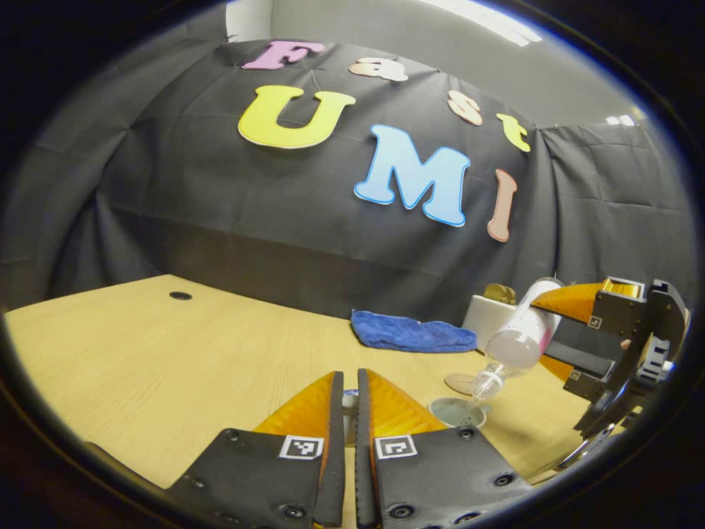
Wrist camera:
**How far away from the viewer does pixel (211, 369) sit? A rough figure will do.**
About 22 cm

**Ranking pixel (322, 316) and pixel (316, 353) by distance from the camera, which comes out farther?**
Pixel (322, 316)

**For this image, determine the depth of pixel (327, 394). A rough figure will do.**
About 10 cm

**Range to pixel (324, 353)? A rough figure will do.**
About 39 cm

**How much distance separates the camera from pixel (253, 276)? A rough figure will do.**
About 62 cm

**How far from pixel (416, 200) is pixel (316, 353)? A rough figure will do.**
About 58 cm

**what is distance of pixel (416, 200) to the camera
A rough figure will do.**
About 70 cm

